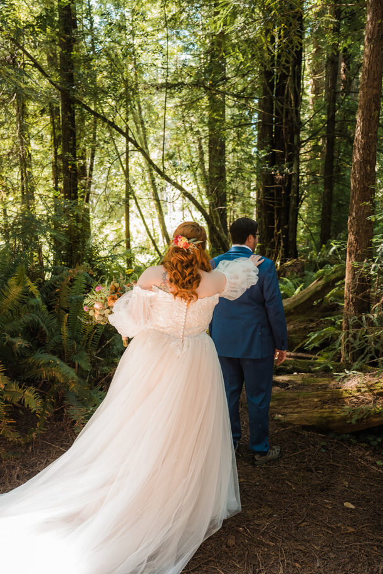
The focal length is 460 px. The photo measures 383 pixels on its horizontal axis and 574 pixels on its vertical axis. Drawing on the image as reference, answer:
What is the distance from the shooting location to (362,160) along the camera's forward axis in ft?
17.1

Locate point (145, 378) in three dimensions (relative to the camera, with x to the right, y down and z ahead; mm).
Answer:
(-339, 670, 3336)

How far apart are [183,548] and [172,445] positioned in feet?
2.08

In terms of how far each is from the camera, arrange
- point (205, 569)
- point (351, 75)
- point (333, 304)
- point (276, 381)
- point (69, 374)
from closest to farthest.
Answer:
1. point (205, 569)
2. point (69, 374)
3. point (276, 381)
4. point (333, 304)
5. point (351, 75)

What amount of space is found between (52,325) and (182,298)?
255 centimetres

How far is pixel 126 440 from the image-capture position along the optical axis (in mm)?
3224

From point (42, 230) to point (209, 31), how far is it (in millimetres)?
4970

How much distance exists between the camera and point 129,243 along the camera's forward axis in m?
13.6

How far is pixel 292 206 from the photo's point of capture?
9.27m

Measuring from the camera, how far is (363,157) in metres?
5.20

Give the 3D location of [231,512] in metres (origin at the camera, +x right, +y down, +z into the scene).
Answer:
(0.31, 1.72, 3.46)

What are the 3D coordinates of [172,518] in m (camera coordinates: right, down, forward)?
(-0.13, 1.52, 2.97)

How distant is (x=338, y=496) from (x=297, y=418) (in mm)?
1232

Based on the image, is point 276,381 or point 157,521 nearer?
point 157,521

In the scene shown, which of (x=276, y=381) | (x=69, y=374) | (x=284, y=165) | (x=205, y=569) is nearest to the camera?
(x=205, y=569)

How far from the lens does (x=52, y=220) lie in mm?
7052

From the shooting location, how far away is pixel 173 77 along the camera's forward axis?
340 inches

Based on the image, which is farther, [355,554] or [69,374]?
[69,374]

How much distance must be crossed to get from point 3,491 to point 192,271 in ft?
8.41

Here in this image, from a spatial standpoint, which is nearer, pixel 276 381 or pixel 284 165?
pixel 276 381

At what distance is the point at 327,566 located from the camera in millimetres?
2923

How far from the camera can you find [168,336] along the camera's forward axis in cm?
341

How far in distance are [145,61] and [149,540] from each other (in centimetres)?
1142
